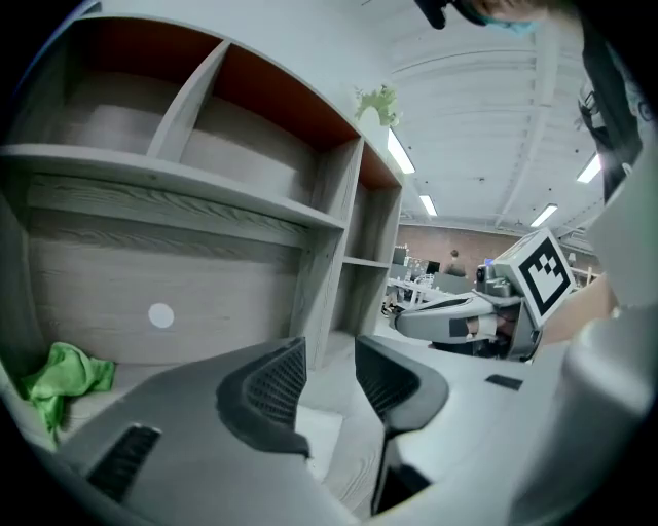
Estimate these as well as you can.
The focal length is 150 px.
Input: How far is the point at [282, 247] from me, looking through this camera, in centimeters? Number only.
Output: 34.8
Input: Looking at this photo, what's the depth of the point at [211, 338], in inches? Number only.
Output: 10.3
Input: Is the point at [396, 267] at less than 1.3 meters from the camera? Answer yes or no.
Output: No.
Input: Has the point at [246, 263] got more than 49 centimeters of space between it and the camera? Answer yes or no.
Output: No.
